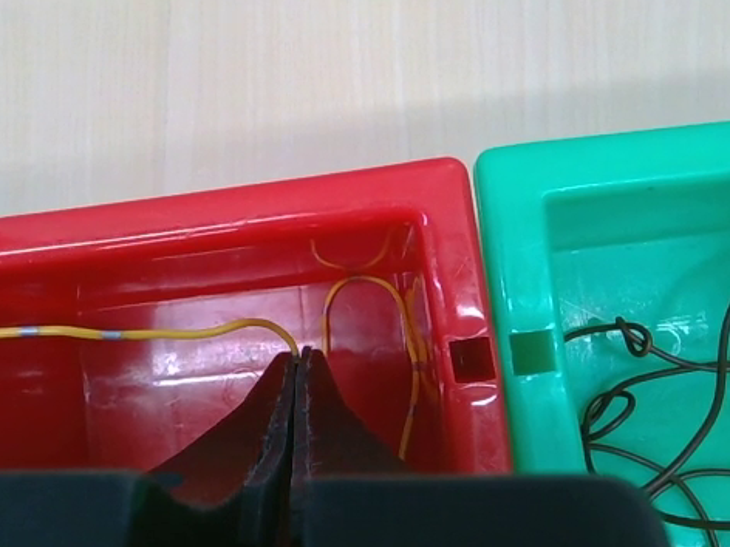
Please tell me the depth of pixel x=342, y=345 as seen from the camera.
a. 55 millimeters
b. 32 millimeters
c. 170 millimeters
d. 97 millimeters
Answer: c.
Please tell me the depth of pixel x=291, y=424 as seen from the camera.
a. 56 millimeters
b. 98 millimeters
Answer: b.
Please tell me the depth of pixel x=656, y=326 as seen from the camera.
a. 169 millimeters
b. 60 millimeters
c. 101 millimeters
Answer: a.
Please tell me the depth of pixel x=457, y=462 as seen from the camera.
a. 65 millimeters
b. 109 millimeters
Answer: b.
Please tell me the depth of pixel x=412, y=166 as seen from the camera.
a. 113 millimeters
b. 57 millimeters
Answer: a.
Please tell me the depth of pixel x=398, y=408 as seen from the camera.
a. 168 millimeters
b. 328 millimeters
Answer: a.
